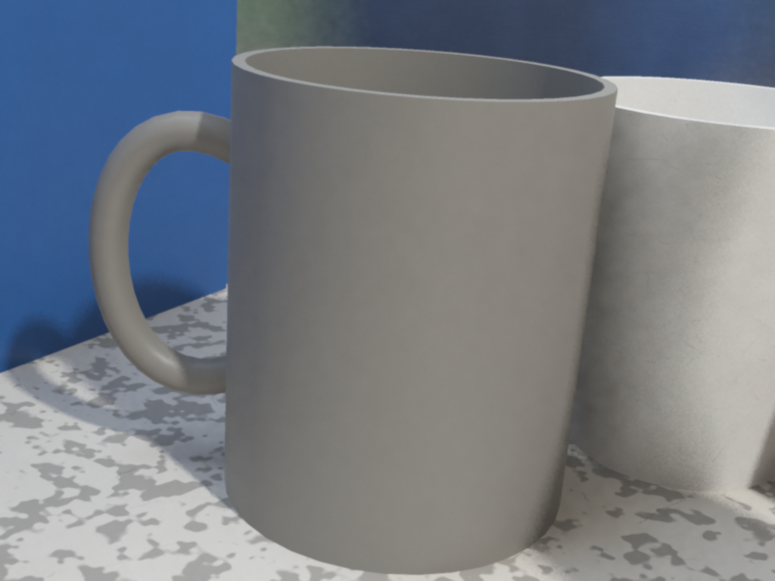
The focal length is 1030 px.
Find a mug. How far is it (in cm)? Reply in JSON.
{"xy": [386, 294], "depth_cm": 21.7}
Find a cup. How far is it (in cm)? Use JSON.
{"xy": [683, 290], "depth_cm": 26.2}
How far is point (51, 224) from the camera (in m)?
0.33
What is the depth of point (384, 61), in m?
0.29
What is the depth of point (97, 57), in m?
0.33
